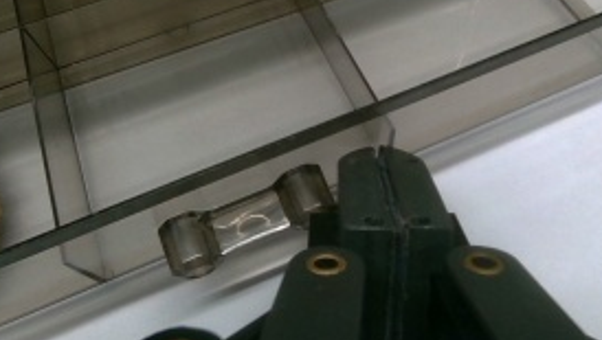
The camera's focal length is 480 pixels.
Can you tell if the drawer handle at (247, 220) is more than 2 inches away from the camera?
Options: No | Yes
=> Yes
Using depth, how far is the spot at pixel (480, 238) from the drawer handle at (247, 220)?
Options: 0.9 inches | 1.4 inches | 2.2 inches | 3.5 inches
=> 2.2 inches
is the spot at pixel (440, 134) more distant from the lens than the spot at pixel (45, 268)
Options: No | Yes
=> Yes
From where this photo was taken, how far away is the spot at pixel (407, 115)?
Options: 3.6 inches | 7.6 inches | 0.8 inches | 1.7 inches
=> 3.6 inches
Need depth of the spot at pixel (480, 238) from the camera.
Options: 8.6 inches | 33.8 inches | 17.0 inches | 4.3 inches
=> 4.3 inches
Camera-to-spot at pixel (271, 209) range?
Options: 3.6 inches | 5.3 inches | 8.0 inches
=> 3.6 inches
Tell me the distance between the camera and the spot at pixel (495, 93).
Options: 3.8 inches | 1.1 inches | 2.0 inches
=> 3.8 inches
